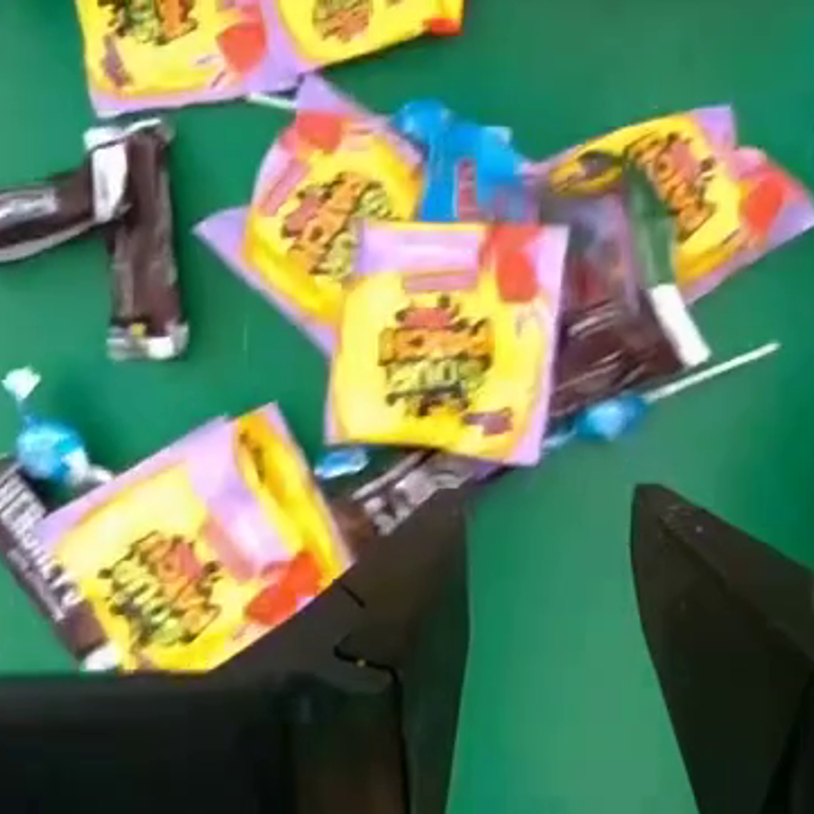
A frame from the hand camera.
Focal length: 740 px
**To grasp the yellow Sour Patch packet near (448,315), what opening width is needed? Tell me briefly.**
Something like 71 mm.

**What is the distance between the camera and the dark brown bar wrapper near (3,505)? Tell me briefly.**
Depth: 265 mm.

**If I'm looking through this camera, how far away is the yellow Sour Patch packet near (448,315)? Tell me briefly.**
Roughly 246 mm.

